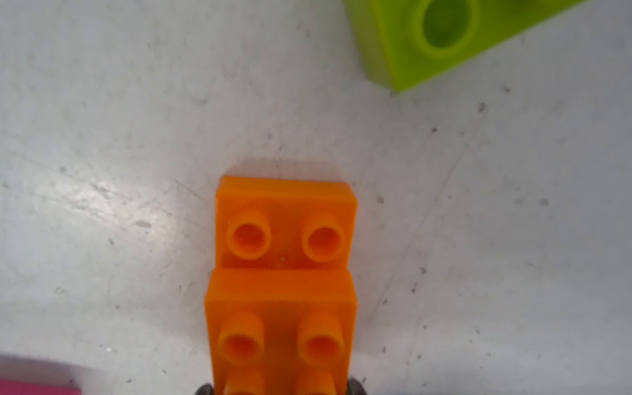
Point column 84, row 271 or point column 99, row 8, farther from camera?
Point column 84, row 271 is farther.
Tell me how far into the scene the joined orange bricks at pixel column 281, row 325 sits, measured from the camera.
It's roughly 7.4 cm from the lens.
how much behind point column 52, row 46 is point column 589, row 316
Close to 4.7 cm.
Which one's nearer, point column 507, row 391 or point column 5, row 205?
Should be point column 5, row 205.
